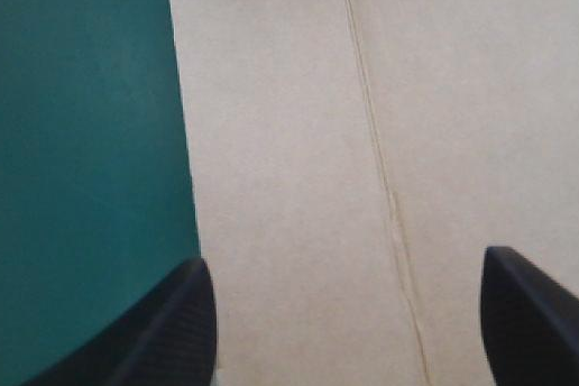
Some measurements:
Left of the end effector or right of it, where's the teal-green cover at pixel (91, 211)?
Answer:
Left
Distance the end effector must still advance to draw even with the teal-green cover? (Unit: inches) A rough figure will do.
Answer:
8 inches
